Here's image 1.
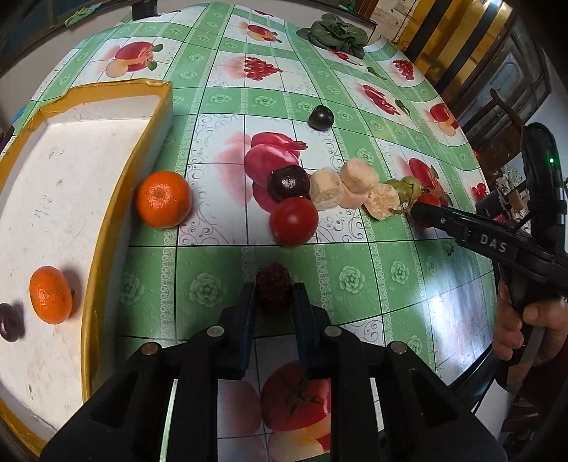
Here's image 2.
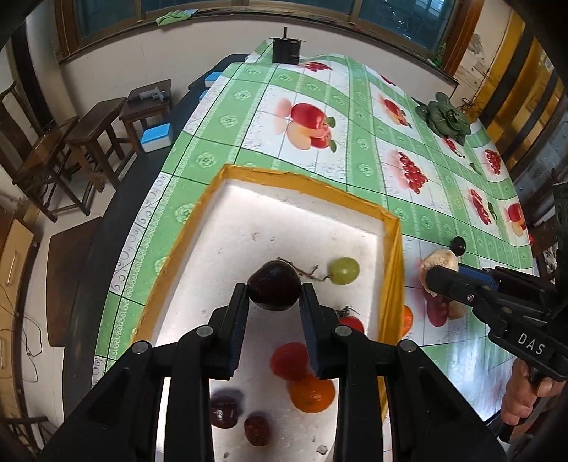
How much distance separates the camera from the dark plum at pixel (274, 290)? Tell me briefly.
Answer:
Its depth is about 11.3 centimetres.
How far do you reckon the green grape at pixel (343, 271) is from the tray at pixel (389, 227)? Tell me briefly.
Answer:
About 7.2 centimetres.
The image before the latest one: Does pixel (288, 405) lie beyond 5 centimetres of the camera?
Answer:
Yes.
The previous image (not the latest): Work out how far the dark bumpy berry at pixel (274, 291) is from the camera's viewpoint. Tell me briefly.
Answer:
The dark bumpy berry at pixel (274, 291) sits about 11.2 centimetres away.
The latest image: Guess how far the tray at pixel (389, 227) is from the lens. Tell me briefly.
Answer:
The camera is 20.4 centimetres from the tray at pixel (389, 227).
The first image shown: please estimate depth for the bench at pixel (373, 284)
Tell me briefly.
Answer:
Depth: 15.0 centimetres.
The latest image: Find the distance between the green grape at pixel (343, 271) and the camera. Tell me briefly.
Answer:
Roughly 18.5 centimetres from the viewpoint.
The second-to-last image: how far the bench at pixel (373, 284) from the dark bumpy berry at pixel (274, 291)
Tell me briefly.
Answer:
My estimate is 8.5 centimetres.
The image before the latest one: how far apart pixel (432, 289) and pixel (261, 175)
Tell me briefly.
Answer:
It comes to 18.7 centimetres.
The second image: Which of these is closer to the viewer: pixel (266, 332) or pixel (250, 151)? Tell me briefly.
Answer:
Going with pixel (266, 332).
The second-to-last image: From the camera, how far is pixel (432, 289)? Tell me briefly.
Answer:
Estimated at 16.2 centimetres.
